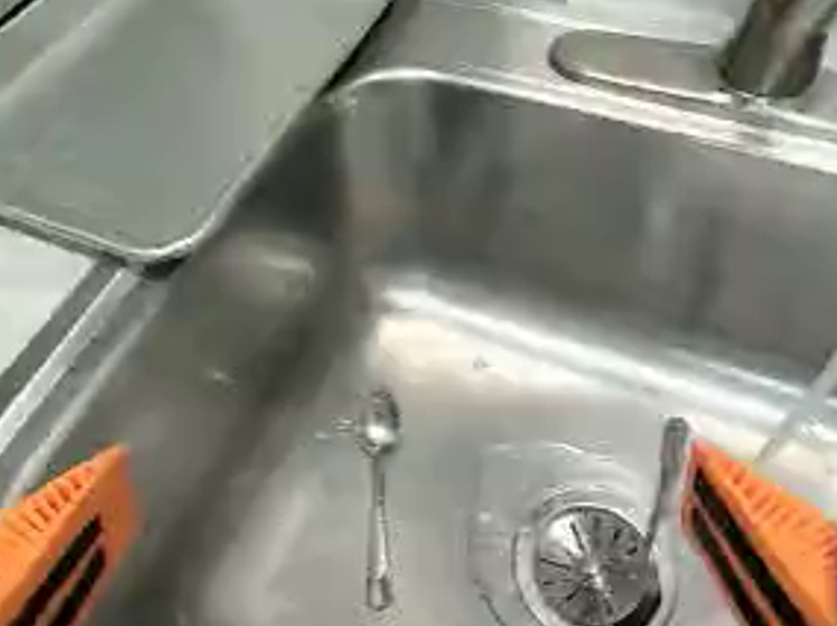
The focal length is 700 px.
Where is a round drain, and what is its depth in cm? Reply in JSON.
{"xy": [594, 589], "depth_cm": 49.6}
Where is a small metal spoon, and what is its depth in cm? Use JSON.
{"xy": [380, 433], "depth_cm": 55.1}
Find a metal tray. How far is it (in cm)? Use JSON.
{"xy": [113, 119], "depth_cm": 46.0}
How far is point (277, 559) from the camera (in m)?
0.502
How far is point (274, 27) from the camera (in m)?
0.516
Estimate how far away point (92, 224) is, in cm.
40.3
